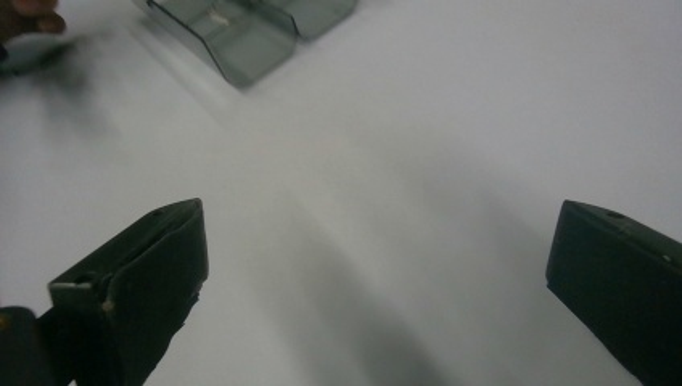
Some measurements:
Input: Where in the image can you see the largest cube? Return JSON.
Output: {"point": null}
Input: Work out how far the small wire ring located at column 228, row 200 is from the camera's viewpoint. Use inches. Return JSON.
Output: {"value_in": null}
